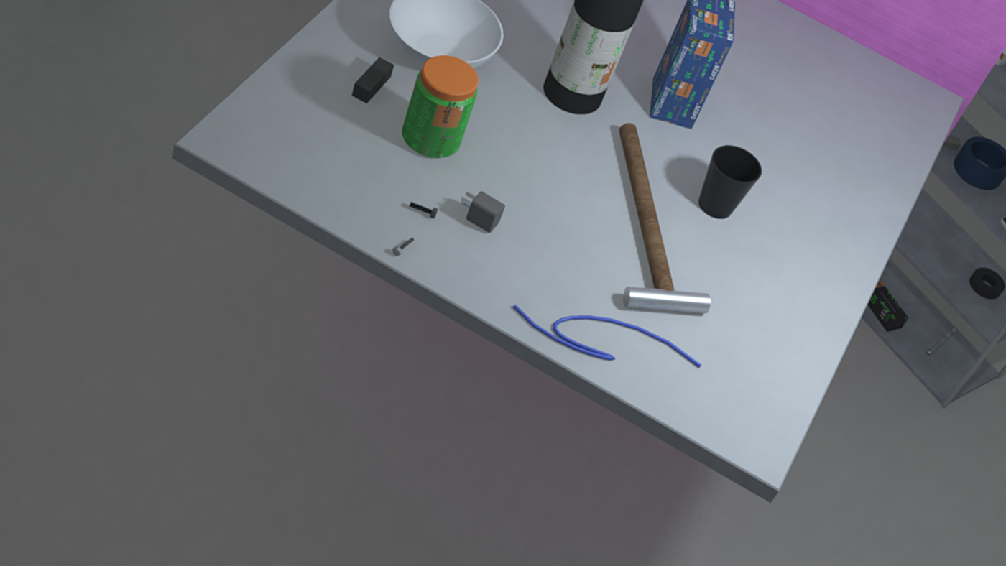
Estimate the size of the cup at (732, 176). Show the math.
True size ≈ 10.1 cm
Edges: (718, 218), (742, 148)
Size in the image = √((742 − 718)² + (218 − 148)²) = 74 px
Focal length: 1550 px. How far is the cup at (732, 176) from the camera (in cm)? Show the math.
Depth = focal length × true size ÷ size in the image = 1550 × 10.1 ÷ 74 = 211.6 cm
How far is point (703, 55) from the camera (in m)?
2.16
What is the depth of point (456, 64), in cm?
203.2
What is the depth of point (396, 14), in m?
2.20
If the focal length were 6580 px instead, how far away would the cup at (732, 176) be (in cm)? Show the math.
Depth = focal length × true size ÷ size in the image = 6580 × 10.1 ÷ 74 = 898.1 cm
